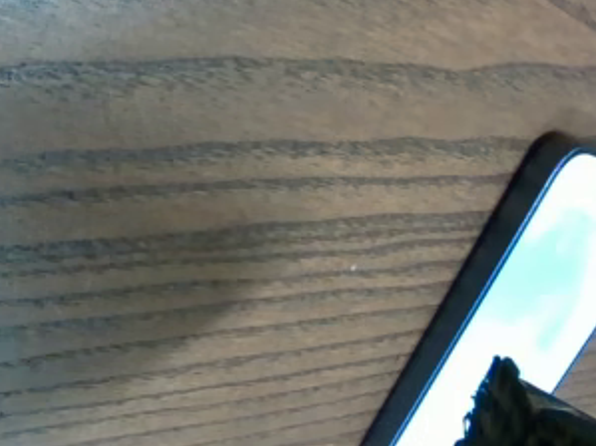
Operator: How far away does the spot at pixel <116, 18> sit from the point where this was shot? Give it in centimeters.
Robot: 8.5 cm.
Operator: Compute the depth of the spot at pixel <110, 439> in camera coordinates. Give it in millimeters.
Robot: 128 mm.
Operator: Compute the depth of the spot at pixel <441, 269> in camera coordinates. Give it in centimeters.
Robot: Roughly 17.1 cm.
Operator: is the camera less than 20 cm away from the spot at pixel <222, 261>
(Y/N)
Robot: Y
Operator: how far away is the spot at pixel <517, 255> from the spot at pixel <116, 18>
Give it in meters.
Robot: Around 0.123 m, point to point.
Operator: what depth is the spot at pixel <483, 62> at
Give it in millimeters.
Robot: Roughly 140 mm from the viewpoint.
